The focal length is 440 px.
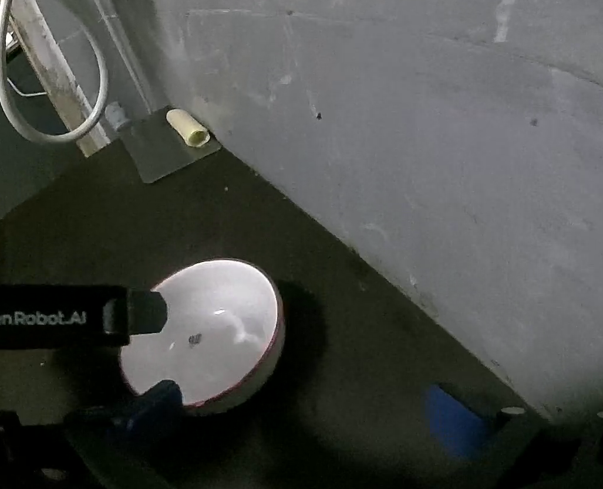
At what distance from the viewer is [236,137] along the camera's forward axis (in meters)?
0.347

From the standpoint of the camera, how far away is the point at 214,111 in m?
0.364

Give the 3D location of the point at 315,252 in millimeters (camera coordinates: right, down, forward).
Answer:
(9, 5, 265)

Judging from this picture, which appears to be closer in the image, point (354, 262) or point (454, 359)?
point (454, 359)

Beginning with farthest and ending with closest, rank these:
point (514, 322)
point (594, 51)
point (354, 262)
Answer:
point (354, 262), point (514, 322), point (594, 51)

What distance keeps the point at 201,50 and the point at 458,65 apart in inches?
9.59

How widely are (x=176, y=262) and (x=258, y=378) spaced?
142 mm

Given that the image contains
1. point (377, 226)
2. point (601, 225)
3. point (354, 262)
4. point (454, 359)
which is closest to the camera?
point (601, 225)

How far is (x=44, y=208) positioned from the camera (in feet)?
1.448

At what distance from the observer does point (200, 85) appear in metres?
0.353

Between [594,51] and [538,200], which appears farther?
[538,200]

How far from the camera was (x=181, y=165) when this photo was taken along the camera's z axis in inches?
15.58

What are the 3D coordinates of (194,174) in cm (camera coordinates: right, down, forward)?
(-9.5, -6.3, 37.8)

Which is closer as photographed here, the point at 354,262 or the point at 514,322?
the point at 514,322

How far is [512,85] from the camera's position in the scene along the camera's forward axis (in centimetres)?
9.7

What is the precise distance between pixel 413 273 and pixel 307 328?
62 mm

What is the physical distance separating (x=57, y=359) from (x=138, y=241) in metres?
0.114

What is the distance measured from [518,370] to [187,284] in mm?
169

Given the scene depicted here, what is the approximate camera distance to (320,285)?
24.5 cm

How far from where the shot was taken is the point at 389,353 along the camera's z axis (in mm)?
202

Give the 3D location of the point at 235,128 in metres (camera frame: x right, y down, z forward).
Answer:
(-0.052, -0.093, 0.335)

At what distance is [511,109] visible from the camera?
0.102 meters

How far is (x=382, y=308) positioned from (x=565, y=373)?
0.345ft
